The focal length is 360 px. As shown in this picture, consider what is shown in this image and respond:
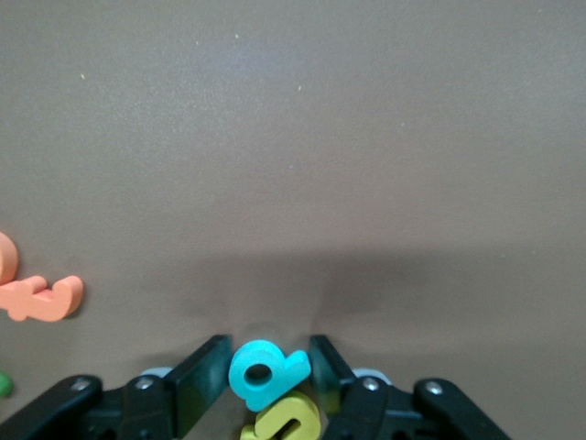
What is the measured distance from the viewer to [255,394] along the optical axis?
142 mm

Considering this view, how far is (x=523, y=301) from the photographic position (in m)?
0.151

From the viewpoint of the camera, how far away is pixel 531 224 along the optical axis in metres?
0.148

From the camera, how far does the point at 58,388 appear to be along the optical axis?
0.104 m

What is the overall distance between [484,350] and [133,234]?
158 millimetres

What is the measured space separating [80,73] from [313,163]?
0.100 metres

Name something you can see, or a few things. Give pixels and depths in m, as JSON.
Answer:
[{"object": "yellow s-curl", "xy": [287, 419], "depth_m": 0.145}, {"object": "teal looped letter", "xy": [266, 372], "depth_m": 0.150}]

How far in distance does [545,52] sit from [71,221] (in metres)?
0.205

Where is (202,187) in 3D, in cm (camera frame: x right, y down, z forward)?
(-3.8, -1.4, 14.5)

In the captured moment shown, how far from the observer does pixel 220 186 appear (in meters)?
0.145

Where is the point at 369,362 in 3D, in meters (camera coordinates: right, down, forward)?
(0.032, 0.061, 0.153)

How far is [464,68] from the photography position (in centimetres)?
14.2

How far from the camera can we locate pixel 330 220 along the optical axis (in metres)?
0.147

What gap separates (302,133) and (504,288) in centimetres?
10.8

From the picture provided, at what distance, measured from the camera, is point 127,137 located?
0.142 meters
